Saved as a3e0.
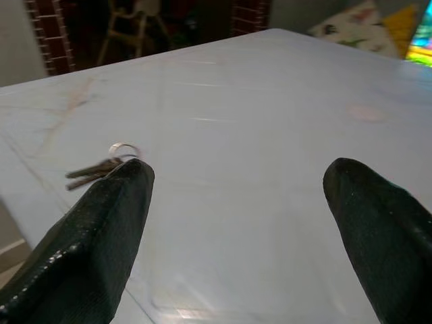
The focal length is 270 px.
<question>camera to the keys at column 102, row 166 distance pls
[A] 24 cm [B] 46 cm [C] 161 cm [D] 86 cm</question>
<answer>A</answer>
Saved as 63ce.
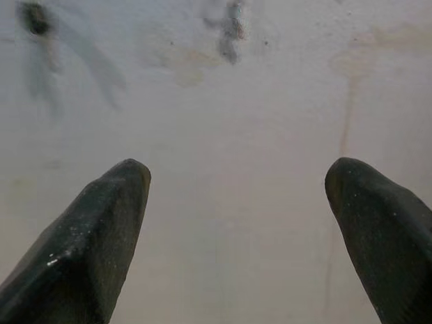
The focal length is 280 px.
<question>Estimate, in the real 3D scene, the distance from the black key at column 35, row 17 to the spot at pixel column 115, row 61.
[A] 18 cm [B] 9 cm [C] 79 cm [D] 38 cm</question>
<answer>B</answer>
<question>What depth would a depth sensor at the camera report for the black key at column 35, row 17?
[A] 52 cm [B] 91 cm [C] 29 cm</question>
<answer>C</answer>
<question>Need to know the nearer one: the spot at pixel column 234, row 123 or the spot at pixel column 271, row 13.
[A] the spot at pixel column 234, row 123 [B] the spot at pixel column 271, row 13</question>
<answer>B</answer>
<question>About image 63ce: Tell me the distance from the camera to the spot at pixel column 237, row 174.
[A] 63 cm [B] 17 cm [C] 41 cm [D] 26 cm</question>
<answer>C</answer>
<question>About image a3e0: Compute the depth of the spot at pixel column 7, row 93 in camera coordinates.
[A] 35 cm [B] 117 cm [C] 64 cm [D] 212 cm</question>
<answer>A</answer>
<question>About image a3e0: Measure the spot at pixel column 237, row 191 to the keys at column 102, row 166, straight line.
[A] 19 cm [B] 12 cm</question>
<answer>B</answer>
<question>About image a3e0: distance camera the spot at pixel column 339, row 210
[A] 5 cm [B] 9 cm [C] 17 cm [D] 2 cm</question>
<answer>B</answer>
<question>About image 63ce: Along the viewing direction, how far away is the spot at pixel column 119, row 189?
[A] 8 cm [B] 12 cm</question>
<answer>A</answer>
